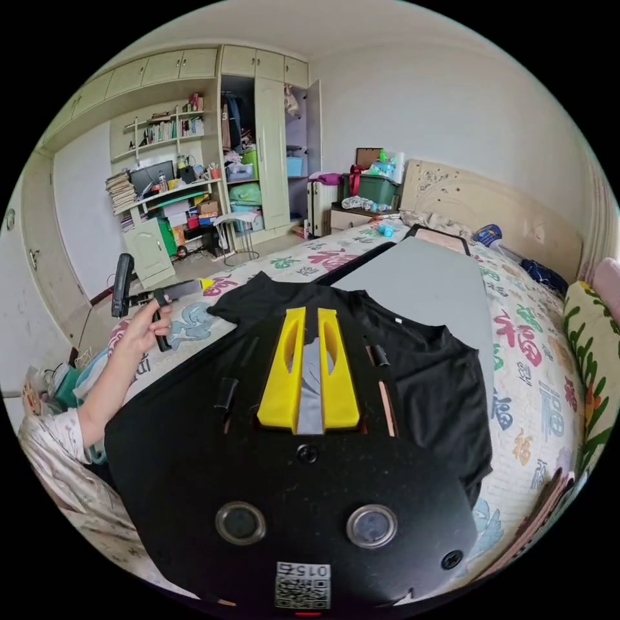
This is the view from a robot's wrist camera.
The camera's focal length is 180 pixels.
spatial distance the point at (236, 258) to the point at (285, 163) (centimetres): 184
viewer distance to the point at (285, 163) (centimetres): 239
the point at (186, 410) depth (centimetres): 27
